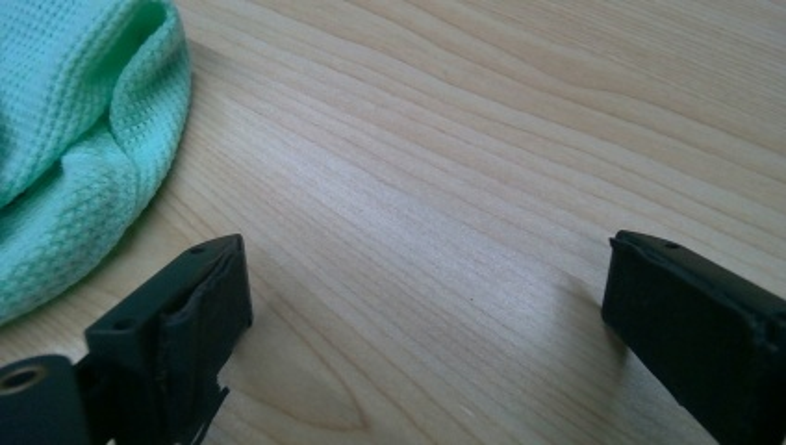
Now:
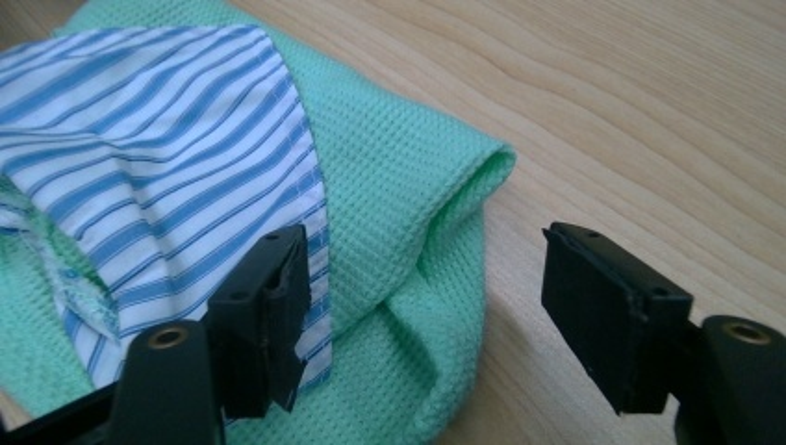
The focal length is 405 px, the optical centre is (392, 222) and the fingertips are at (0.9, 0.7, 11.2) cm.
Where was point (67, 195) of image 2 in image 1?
out of view
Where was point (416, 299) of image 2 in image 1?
[94, 154]
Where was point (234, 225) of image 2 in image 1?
out of view
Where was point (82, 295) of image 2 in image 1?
out of view
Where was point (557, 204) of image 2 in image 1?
[272, 70]
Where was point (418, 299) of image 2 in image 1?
[96, 154]
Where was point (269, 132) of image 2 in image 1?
out of view
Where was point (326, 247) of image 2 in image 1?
out of view
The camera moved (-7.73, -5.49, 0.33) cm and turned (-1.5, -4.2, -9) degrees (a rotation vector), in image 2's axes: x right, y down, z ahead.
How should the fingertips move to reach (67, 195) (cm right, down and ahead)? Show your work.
Same point in image 1: out of view, so can't triangulate
Depth ≈ 10.4 cm
Right of the camera = (x - centre x) · depth / focal length = (67 - 392) · 10.4 / 405 = -8.3 cm
Down from the camera = (y - centre y) · depth / focal length = (195 - 222) · 10.4 / 405 = -0.7 cm
Offset = (right, down, depth) - fingertips = (-8.3, -0.7, 10.4) - (0.9, 0.7, 11.2) = (-9.2, -1.4, -0.8) cm
Between the fingers? no
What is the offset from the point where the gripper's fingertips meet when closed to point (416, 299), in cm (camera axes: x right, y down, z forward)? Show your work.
Same point in image 1: (94, 154)
Lens distortion: small
Corrected for the turn = (94, 154) rotated by (1.5, 4.2, 9) degrees = (150, 105)
Parallax in x = 150 - 416 = -266 px
Pixels from centre = 150 - 392 = -242 px
Depth = (focal length · move right - pixels from centre · move ahead) / parallax = (405 · (-7.73) - (-242) · 0.33) / (-266) = (-3130.65 - (-79.86)) / (-266) = -3050.79 / (-266) = 11.5 cm
Right of the camera = (x - centre x) · depth / focal length = (416 - 392) · 11.5 / 405 = 0.7 cm
Down from the camera = (y - centre y) · depth / focal length = (299 - 222) · 11.5 / 405 = 2.2 cm
Offset = (right, down, depth) - fingertips = (0.7, 2.2, 11.5) - (0.9, 0.7, 11.2) = (-0.2, 1.5, 0.3) cm
Between the fingers? maybe
